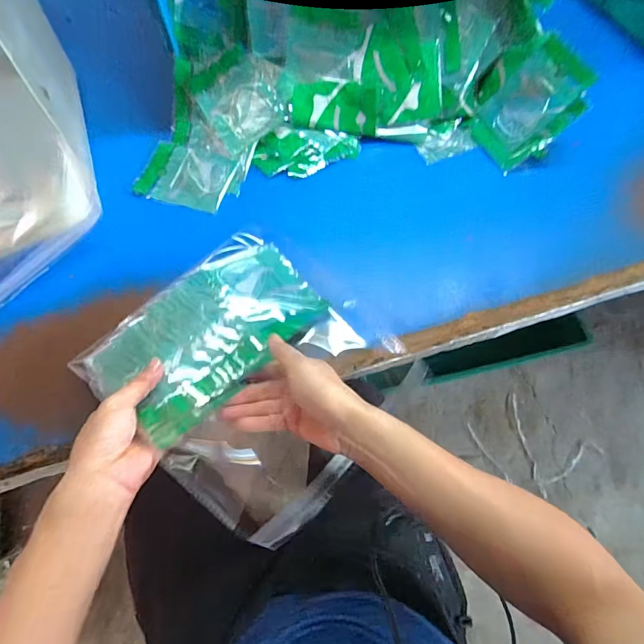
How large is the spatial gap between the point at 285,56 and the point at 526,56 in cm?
36.9

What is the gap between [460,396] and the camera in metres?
1.21

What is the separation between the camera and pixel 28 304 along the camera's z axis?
51.0 centimetres

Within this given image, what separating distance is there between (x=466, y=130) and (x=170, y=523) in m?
0.76

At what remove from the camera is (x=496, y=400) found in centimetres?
121.2

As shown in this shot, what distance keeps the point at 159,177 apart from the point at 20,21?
21.9cm

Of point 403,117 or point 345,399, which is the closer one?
point 345,399

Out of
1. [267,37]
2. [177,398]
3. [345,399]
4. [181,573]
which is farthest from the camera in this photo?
[267,37]

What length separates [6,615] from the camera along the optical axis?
0.946ft

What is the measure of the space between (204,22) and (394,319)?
528 millimetres

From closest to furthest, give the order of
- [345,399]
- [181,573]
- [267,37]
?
[345,399]
[181,573]
[267,37]

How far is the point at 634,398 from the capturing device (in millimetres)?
1305

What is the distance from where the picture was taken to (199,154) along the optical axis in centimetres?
60.8

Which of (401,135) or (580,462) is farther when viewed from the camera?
(580,462)

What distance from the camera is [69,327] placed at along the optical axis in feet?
1.77

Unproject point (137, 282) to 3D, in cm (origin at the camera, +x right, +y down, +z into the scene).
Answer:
(-26.4, -5.7, 56.3)

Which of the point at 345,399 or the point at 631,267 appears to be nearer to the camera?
the point at 345,399

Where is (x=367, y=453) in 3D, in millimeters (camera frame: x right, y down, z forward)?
(41, 118, 354)

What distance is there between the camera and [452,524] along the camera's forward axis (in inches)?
13.40

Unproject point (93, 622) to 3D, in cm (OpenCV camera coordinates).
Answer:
(-57.0, 74.9, 98.1)

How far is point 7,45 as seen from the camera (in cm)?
40.6

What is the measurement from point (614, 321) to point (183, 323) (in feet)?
4.80

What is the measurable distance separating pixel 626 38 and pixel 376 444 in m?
1.00
